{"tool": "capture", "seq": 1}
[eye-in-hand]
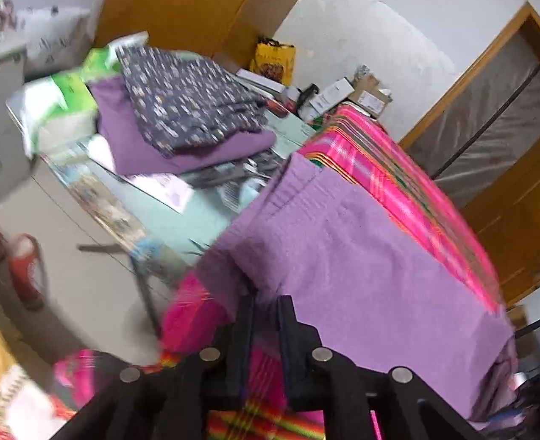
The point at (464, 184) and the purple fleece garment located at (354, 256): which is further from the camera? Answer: The point at (464, 184)
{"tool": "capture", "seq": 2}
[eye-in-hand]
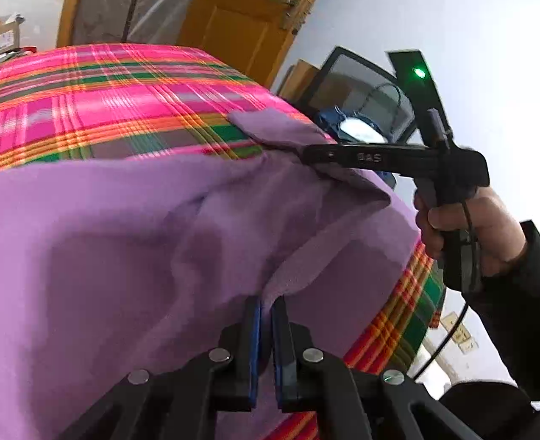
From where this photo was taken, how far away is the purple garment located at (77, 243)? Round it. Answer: 0.12 metres
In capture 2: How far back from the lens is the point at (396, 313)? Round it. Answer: 0.19 metres
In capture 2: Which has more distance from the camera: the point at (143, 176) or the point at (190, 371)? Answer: The point at (143, 176)
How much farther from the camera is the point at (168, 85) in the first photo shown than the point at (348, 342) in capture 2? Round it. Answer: 0.17 metres
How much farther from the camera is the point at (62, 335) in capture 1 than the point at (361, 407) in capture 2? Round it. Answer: 0.47 metres
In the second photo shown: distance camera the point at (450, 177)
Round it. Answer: 0.15 metres
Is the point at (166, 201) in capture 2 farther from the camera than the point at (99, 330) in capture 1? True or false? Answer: False
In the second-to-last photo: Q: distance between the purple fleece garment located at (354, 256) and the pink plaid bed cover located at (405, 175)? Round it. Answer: 0.39 metres
